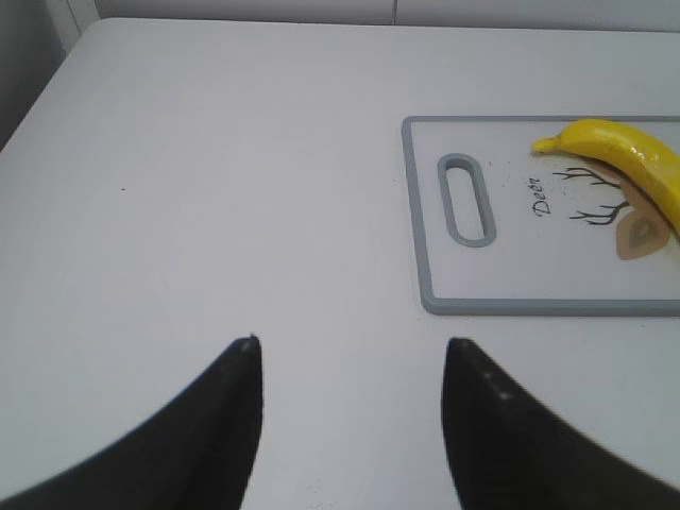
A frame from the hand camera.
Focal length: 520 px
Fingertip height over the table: 0.22 meters
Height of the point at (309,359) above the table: 0.00 meters
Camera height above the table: 0.34 meters
